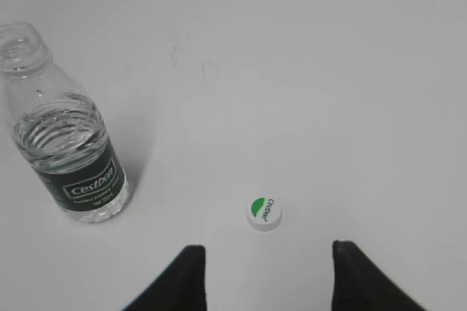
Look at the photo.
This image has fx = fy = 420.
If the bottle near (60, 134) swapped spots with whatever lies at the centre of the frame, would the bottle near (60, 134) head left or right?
Right.

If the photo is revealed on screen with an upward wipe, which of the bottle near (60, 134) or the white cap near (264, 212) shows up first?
The white cap.

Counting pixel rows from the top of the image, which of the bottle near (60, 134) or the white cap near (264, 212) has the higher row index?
The white cap.

